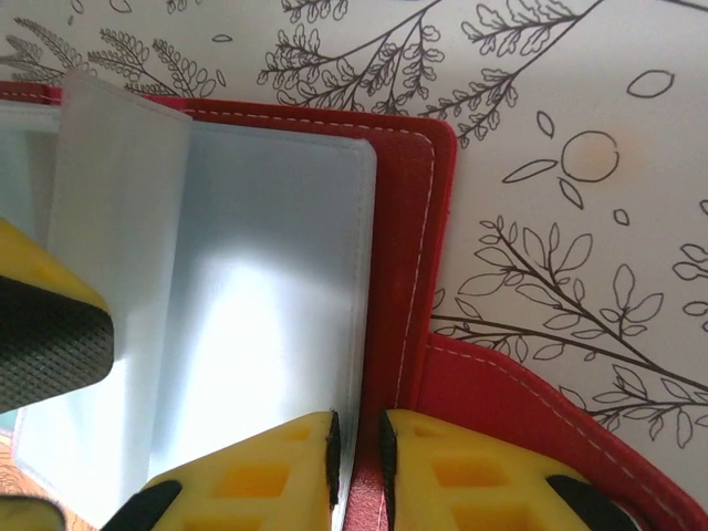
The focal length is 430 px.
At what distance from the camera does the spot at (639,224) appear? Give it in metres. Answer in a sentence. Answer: Looking through the camera, the spot at (639,224) is about 0.073 m away.
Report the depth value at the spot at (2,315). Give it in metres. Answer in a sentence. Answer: The depth of the spot at (2,315) is 0.069 m.
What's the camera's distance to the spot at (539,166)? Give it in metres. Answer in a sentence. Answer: The distance from the camera to the spot at (539,166) comes out to 0.077 m.
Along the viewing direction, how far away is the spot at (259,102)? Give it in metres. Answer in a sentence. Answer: Judging by eye, the spot at (259,102) is 0.092 m from the camera.
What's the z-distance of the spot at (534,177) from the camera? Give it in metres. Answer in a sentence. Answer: Looking through the camera, the spot at (534,177) is about 0.077 m away.
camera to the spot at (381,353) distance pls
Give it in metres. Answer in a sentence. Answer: The image puts the spot at (381,353) at a depth of 0.088 m.
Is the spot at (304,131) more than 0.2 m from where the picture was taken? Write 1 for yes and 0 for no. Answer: 0
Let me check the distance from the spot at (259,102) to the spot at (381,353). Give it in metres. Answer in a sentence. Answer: The distance separating the spot at (259,102) and the spot at (381,353) is roughly 0.059 m.
